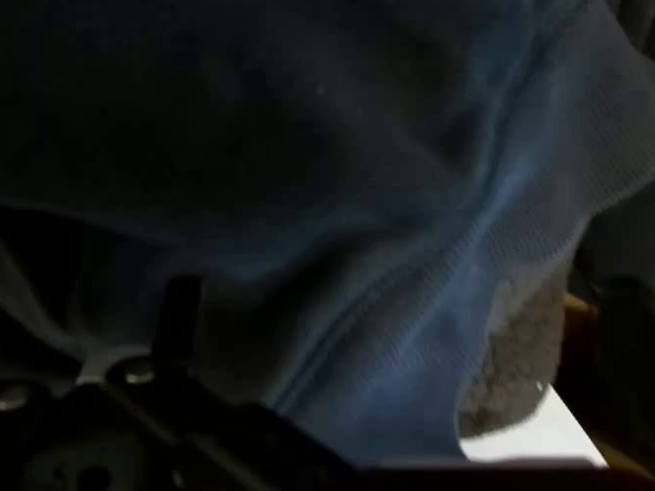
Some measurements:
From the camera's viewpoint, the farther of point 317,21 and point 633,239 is point 633,239.
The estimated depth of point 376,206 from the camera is 15.3 centimetres.
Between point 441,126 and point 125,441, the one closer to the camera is point 125,441.
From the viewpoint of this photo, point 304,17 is 15.2 centimetres away.
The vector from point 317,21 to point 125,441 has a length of 9.4 centimetres.
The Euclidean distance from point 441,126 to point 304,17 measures 3.7 centimetres.
